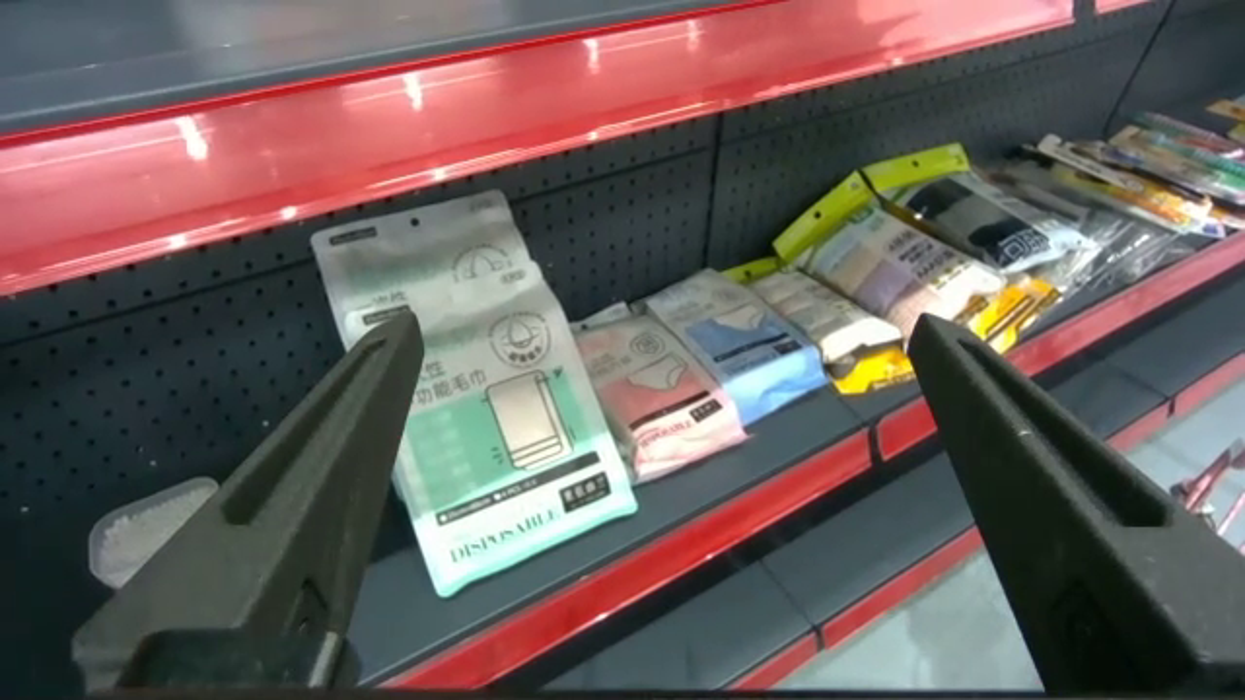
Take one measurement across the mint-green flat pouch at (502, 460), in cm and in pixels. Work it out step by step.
Real size ~ 23.4 cm
Edges: (439, 301), (539, 551)
Size in the image = sqrt((539 - 439)**2 + (551 - 301)**2) = 269 px
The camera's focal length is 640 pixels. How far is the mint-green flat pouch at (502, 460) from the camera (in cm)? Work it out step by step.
Distance = focal length * real size / size in the image = 640 * 23.4 / 269 = 55.7 cm
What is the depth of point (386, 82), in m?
0.215
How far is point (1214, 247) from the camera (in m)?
0.855
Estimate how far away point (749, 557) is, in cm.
95.0
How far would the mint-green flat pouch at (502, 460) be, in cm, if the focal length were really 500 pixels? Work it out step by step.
Distance = focal length * real size / size in the image = 500 * 23.4 / 269 = 43.5 cm
